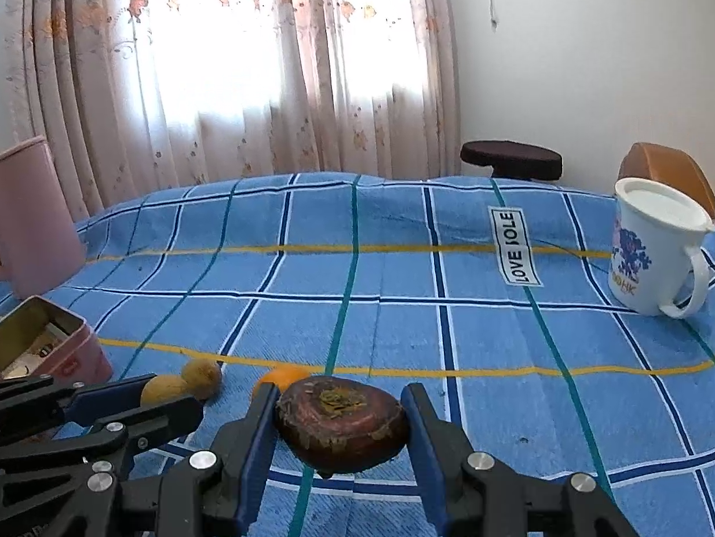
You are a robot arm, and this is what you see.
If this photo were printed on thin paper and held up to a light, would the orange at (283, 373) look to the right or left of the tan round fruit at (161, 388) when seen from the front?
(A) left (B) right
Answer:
B
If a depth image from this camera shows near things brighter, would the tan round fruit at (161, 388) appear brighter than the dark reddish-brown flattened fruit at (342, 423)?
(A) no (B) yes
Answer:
A
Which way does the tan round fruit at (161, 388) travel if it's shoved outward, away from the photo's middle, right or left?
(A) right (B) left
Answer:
B
